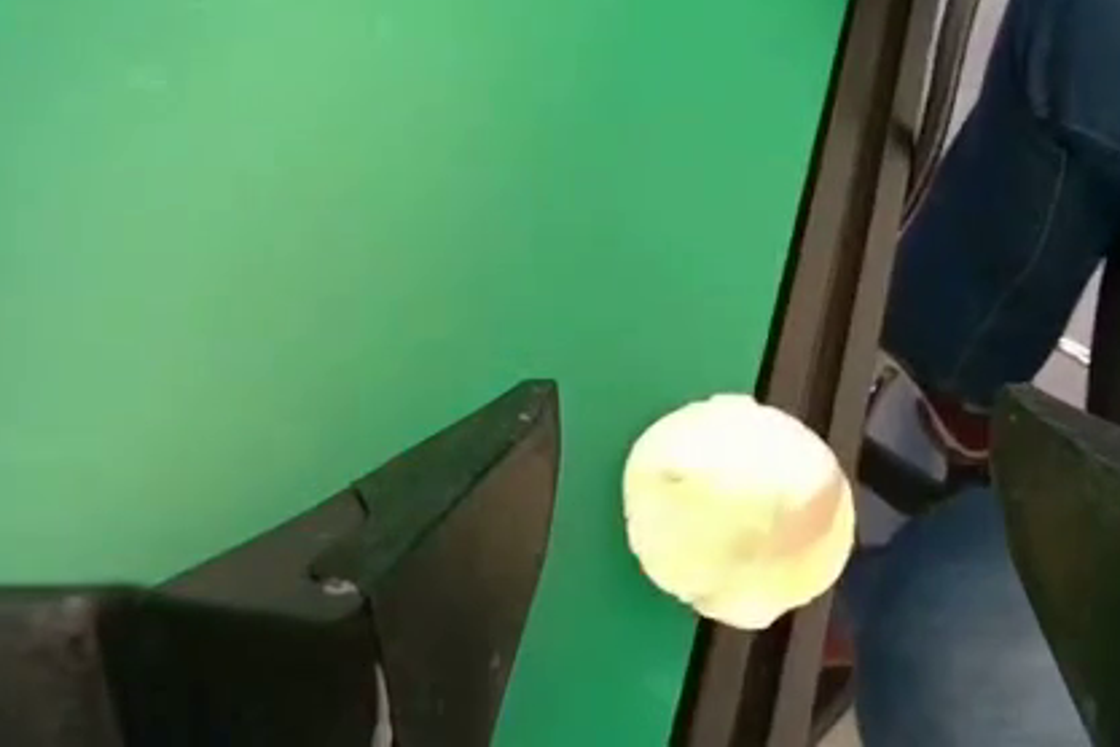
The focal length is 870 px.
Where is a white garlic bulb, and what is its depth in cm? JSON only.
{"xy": [742, 522], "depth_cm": 12.0}
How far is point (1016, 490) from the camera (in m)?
0.09
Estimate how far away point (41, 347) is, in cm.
11.4
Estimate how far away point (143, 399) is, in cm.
11.6
